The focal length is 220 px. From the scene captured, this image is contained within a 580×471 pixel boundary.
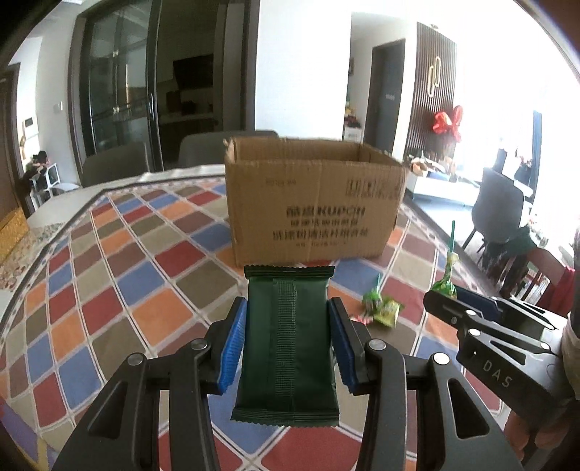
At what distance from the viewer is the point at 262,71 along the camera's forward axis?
1054mm

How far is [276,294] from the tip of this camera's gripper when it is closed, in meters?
0.015

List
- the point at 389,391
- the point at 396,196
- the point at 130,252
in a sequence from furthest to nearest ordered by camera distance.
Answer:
the point at 130,252, the point at 396,196, the point at 389,391

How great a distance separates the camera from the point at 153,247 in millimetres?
336

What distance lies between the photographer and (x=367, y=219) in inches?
11.17

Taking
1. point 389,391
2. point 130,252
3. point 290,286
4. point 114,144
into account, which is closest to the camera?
point 389,391

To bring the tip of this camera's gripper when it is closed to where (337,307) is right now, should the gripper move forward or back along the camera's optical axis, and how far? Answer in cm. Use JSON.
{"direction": "back", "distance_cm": 2.5}

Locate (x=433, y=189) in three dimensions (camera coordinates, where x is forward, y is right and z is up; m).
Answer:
(2.071, 1.644, 0.642)

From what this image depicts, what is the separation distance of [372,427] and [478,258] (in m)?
2.270

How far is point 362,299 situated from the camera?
0.255 metres

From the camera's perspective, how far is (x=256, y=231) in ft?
0.881

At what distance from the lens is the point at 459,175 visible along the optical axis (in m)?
2.256

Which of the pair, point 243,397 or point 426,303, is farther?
point 426,303

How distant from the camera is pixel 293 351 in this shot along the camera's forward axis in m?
0.100

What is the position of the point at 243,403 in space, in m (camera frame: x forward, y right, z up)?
(0.084, -0.020, -0.073)

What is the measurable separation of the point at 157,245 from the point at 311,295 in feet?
1.063

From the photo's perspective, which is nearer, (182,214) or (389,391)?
(389,391)

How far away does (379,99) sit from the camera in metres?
2.715

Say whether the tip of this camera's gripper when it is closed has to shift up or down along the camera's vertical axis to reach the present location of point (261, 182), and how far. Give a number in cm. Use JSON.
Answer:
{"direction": "up", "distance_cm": 10.3}

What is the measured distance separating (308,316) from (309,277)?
0.075 ft

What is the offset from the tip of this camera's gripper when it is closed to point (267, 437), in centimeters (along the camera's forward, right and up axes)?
(0.8, -1.7, -12.8)

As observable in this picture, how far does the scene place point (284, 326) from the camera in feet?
0.356

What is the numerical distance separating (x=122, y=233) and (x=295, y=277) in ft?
1.376

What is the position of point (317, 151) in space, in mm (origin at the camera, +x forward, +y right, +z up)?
(358, 52, 163)

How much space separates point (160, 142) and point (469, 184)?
3.397 m

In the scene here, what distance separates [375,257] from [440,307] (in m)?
0.216

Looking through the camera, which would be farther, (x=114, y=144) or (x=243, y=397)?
(x=114, y=144)
